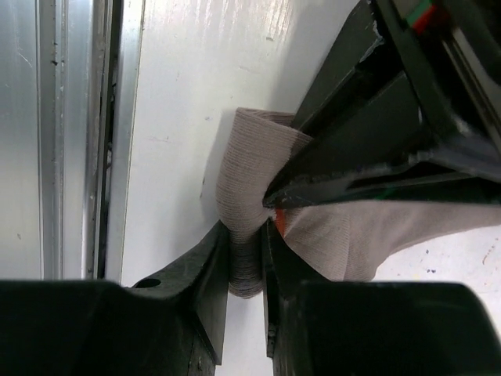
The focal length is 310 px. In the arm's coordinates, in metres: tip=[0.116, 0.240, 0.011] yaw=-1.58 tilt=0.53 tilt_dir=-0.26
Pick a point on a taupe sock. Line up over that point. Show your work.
Taupe sock: pixel (250, 196)
Where the gripper would land: (245, 224)
Offset right in the picture: about 0.001 m
Offset up in the picture: about 0.023 m
Picture right, in the arm's axes = (cos(yaw), sin(yaw)) = (cos(-1.58), sin(-1.58)) = (-0.009, -1.000)
Picture up, in the arm's axes = (-sin(yaw), cos(yaw)) = (1.000, -0.009)
Move = offset right * picture right + offset up * picture up = 0.001 * (-0.009, -1.000) + 0.023 * (1.000, -0.009) = (0.023, -0.001) m
New position = tip + move = (0.116, 0.240) + (0.023, -0.001) = (0.139, 0.239) m
Length of the move = sqrt(0.023^2 + (-0.001)^2) = 0.023 m
Lined up already (within 0.02 m)? 0.023 >= 0.02, so no
